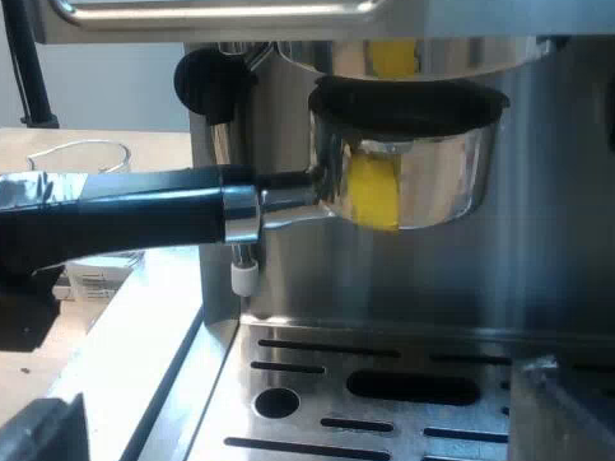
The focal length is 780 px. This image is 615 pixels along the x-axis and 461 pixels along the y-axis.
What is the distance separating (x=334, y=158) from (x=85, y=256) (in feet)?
0.272

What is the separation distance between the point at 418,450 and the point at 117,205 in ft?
0.494

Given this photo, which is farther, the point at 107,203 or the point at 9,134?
the point at 9,134

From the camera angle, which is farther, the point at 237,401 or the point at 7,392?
the point at 7,392

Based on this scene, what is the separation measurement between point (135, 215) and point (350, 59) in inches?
3.17

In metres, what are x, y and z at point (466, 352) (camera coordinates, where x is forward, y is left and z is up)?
(0.349, -0.071, -0.055)

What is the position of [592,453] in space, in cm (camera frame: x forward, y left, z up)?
(9.0, -3.3, -2.6)

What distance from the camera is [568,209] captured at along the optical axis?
327 millimetres

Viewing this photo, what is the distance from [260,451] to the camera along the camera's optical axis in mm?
303

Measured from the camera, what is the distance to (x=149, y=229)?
0.240m

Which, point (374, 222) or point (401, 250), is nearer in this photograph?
point (374, 222)

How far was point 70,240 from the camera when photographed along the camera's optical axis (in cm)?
23.6

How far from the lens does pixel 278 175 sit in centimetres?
25.4

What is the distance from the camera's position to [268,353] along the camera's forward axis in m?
0.355

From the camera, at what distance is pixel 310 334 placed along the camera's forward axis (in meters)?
0.365

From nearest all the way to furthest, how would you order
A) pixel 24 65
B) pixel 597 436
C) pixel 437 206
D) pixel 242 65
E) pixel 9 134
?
pixel 597 436 → pixel 437 206 → pixel 242 65 → pixel 9 134 → pixel 24 65

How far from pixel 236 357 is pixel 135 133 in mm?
444

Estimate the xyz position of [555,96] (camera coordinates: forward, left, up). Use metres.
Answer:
(0.305, -0.095, 0.051)

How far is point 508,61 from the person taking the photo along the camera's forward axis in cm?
21.2

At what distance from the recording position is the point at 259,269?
0.360 metres

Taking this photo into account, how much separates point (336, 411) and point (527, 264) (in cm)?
10.5

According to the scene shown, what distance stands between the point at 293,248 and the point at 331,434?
0.089 meters

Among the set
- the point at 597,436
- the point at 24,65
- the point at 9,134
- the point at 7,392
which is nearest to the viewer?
the point at 597,436
